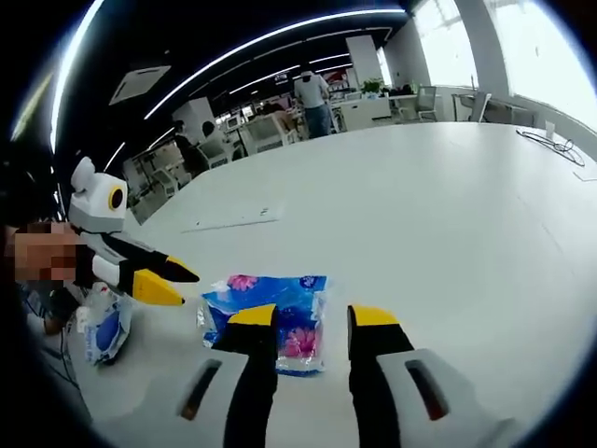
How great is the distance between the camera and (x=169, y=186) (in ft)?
8.808

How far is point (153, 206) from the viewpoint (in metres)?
3.623

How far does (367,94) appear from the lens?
2.708 m

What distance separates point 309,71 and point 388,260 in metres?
2.686

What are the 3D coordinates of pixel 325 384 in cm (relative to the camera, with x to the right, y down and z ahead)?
(1.3, 13.7, 11.8)

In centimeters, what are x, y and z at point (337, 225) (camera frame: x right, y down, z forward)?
(4.2, 1.2, 28.9)

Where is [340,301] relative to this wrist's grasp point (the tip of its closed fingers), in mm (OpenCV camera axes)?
(21, 30, 58)

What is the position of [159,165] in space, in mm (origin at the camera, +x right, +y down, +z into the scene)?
(-4276, -1471, 4308)

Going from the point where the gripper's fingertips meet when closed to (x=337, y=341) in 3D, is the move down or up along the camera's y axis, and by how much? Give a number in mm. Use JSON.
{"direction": "down", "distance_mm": 56}

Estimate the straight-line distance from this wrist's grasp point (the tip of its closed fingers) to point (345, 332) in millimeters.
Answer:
61

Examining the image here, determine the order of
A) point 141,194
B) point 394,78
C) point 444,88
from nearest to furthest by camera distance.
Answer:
point 444,88 < point 141,194 < point 394,78

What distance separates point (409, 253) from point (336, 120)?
294.7cm

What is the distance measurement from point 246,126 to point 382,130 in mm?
2241

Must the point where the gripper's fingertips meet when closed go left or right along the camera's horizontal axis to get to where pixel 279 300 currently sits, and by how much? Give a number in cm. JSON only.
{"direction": "left", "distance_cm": 4.1}

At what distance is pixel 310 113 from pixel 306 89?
348mm

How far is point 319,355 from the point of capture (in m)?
0.136

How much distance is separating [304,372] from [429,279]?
15.1 cm

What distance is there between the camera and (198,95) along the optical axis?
14.645ft

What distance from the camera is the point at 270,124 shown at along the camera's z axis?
2280 mm

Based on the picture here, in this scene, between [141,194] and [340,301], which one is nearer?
[340,301]

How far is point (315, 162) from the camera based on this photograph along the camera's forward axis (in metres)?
0.550

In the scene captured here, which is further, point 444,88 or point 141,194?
point 141,194

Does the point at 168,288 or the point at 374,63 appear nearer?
the point at 168,288

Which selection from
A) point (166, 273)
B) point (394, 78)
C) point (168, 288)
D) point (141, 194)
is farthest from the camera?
point (394, 78)

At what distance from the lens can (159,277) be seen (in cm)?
13.4

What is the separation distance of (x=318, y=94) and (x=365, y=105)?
0.748 meters

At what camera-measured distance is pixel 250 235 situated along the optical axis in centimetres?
33.3
